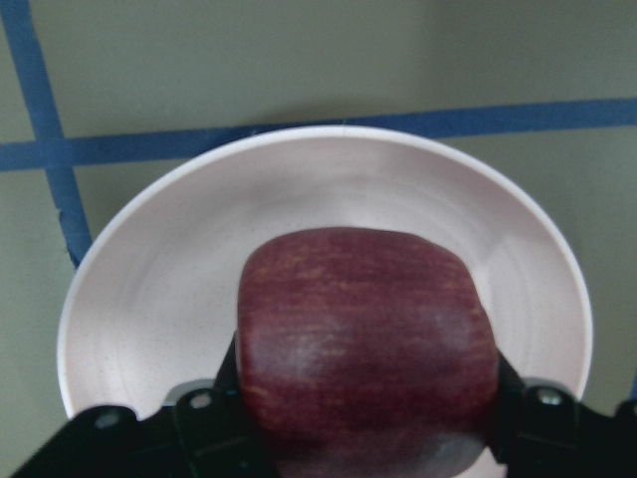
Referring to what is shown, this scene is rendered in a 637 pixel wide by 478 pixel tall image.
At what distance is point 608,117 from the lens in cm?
16.9

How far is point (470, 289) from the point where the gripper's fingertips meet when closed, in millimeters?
52

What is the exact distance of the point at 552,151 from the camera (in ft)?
0.567

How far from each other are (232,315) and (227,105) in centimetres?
8.2

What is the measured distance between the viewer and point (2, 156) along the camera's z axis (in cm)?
16.3

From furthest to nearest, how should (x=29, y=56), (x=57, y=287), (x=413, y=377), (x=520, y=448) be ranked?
(x=57, y=287) → (x=29, y=56) → (x=413, y=377) → (x=520, y=448)

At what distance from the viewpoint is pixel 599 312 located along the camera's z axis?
202 millimetres

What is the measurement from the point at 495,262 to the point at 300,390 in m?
0.105

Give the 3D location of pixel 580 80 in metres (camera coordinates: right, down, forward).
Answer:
(0.089, -0.055, 0.163)

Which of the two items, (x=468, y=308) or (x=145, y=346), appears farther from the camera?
(x=145, y=346)

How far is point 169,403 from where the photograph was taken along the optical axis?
0.107 meters

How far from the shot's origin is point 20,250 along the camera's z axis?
0.582 ft

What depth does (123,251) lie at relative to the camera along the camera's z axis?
0.157 m

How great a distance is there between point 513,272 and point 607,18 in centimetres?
9.2

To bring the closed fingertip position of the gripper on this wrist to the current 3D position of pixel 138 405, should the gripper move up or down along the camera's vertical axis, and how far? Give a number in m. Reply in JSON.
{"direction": "down", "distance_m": 0.032}

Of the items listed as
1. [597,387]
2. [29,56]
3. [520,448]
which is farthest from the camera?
[597,387]

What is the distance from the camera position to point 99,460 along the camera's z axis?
9.0 centimetres

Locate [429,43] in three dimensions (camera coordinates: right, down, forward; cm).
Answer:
(3.4, -6.5, 15.6)

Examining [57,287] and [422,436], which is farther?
[57,287]

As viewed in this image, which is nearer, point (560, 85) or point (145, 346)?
point (560, 85)

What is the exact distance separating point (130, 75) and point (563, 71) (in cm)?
14.8

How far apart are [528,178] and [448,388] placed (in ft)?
0.334

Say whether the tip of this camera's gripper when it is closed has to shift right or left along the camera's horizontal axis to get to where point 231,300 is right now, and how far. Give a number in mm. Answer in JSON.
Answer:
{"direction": "left", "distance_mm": 49}

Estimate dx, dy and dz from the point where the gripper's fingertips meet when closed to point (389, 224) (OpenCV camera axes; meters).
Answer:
(0.012, -0.043, 0.016)

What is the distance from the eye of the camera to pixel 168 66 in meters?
0.155

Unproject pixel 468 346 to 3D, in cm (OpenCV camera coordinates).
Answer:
(3.4, 2.6, 11.2)

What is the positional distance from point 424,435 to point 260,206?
96mm
